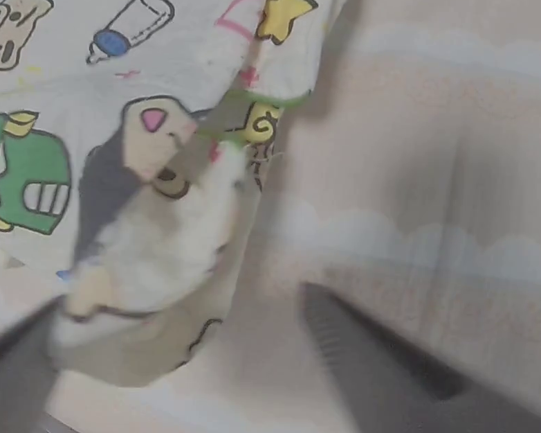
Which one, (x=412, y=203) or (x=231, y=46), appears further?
(x=412, y=203)

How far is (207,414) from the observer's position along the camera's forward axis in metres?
0.129

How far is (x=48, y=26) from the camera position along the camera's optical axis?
0.375 feet

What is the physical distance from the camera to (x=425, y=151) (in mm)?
130

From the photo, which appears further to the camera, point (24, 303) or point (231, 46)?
point (24, 303)

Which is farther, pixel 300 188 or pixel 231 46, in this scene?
pixel 300 188

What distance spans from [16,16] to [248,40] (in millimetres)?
113

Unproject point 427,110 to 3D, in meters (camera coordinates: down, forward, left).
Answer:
(-0.037, 0.131, -0.061)

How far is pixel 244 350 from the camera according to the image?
130 mm

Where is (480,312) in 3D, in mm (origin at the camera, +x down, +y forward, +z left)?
(36, 124, -74)

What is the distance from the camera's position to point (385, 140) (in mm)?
131

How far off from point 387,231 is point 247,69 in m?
0.073

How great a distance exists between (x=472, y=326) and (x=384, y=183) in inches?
2.34

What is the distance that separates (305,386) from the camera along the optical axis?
0.127 meters

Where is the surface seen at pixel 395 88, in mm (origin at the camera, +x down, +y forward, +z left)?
(-46, 133, -50)

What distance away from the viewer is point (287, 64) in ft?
0.341

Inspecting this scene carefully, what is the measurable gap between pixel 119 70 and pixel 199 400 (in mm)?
123

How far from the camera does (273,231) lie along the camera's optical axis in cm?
13.2

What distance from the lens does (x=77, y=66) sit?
110 mm

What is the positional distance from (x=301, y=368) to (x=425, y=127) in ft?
0.313

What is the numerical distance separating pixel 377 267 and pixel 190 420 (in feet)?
0.282
